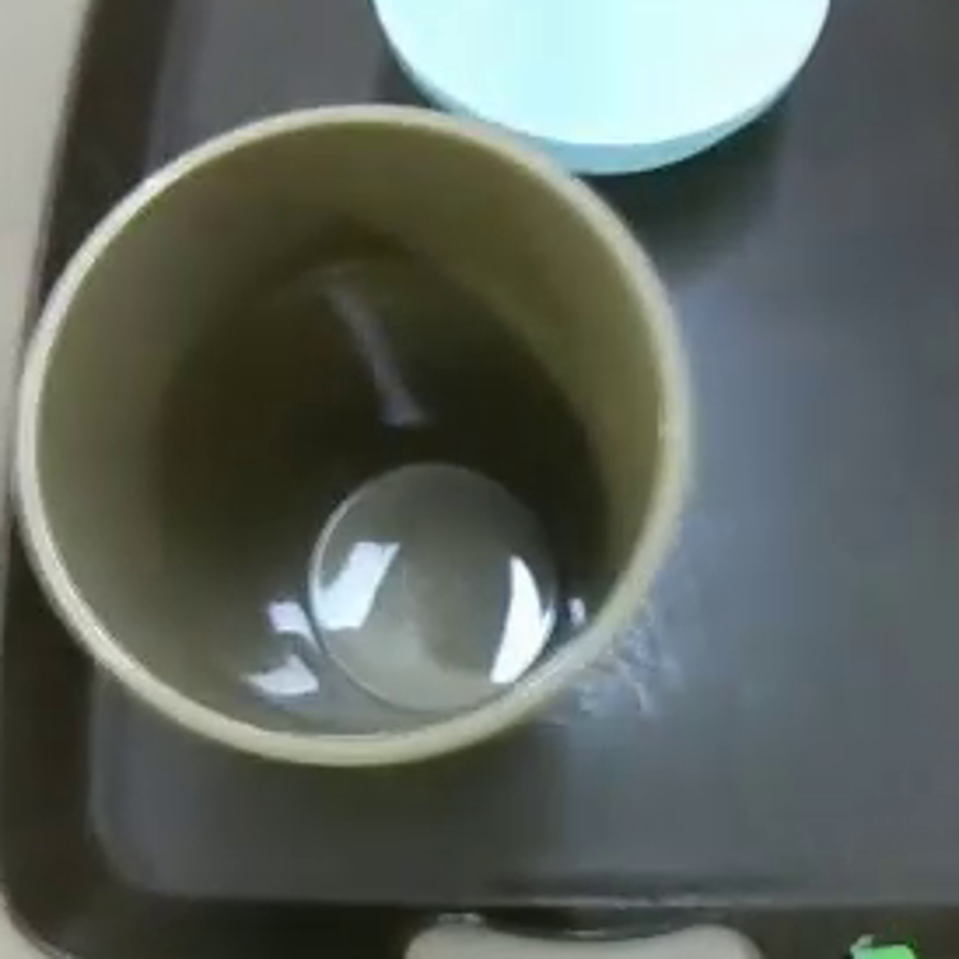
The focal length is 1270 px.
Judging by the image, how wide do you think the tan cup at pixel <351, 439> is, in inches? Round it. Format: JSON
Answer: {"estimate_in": 3}
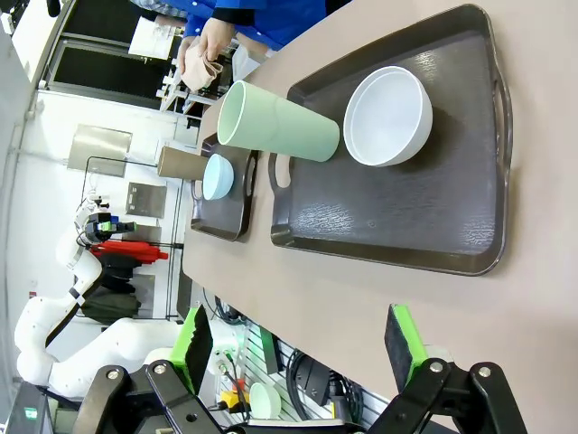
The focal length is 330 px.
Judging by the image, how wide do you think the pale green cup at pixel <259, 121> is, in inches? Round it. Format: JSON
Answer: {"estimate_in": 3}
